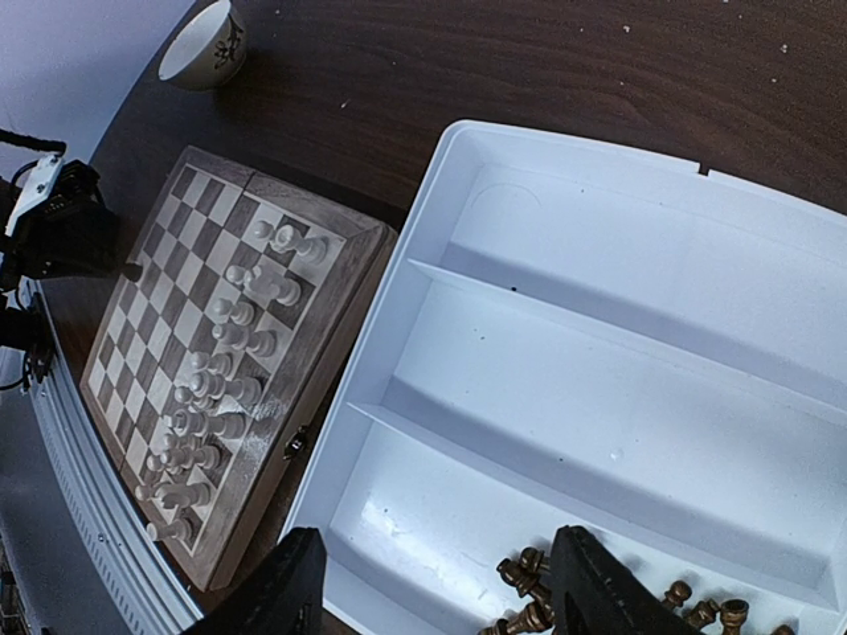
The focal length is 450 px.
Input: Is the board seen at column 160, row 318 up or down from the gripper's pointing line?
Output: down
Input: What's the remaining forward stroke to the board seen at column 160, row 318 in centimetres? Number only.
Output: 23.7
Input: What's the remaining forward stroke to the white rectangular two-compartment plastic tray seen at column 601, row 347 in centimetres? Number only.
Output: 12.2
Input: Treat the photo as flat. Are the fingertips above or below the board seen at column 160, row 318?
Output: below
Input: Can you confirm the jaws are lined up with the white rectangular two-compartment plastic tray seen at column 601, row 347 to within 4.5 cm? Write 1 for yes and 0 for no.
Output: 0
